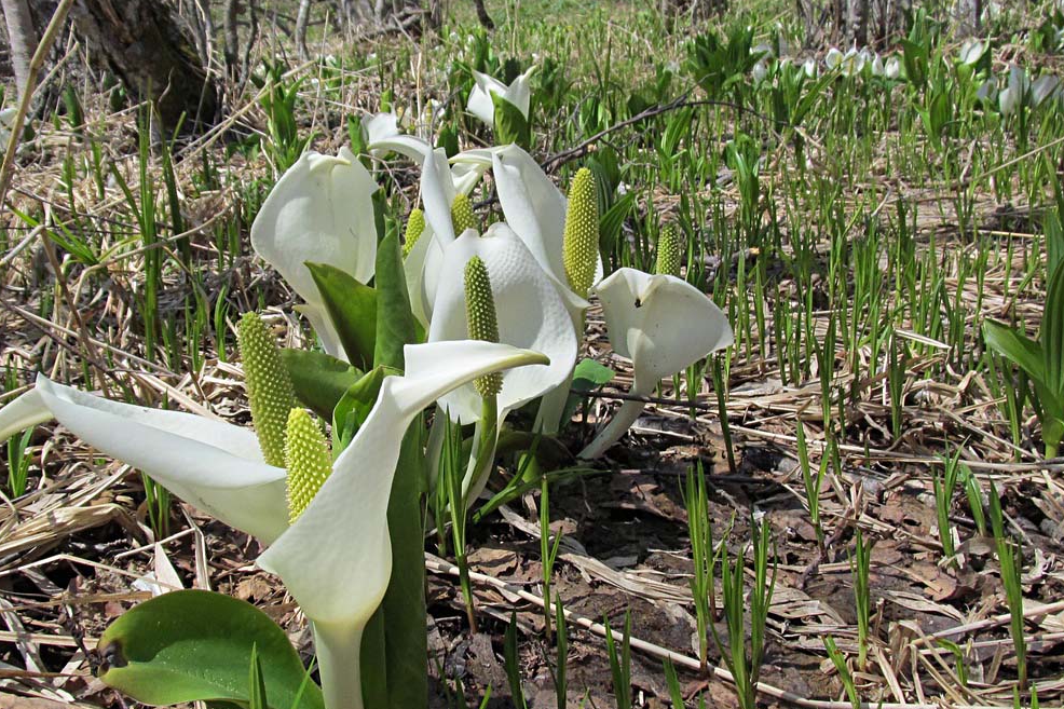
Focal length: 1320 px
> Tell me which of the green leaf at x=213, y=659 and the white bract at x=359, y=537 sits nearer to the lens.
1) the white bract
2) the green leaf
1)
